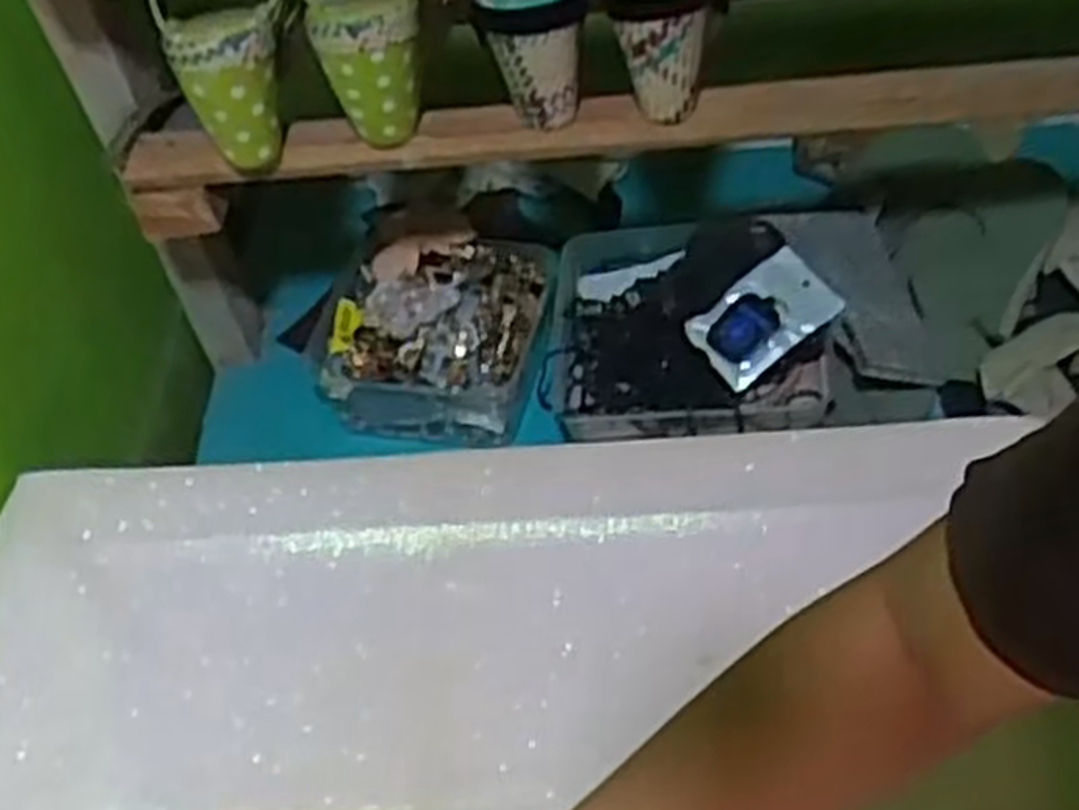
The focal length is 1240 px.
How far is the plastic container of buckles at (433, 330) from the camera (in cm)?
94.2
